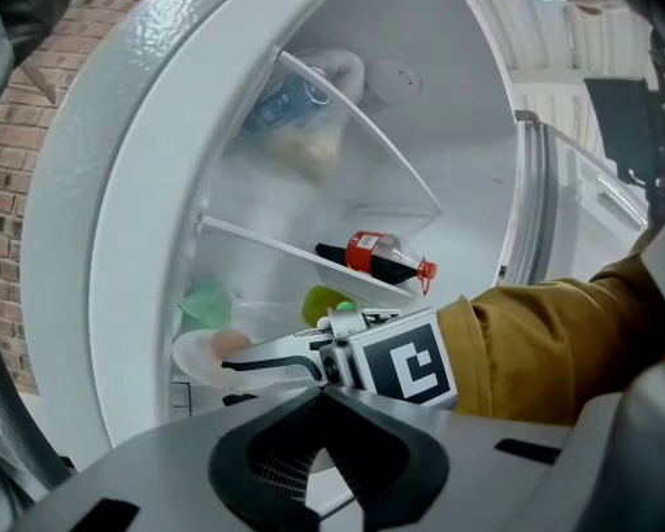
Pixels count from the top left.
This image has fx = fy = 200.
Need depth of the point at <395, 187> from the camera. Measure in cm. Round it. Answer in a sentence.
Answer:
The z-distance from the camera to the point at <395, 187> is 50 cm.
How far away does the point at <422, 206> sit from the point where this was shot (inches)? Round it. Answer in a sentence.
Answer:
The z-distance from the camera to the point at <422, 206> is 17 in.
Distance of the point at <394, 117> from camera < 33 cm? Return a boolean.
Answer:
false
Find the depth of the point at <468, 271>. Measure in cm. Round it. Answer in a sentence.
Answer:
Looking through the camera, the point at <468, 271> is about 33 cm away.
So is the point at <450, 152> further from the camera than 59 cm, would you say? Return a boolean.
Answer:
false
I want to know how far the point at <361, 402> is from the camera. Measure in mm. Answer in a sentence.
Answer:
From the viewpoint of this photo, the point at <361, 402> is 77 mm away.
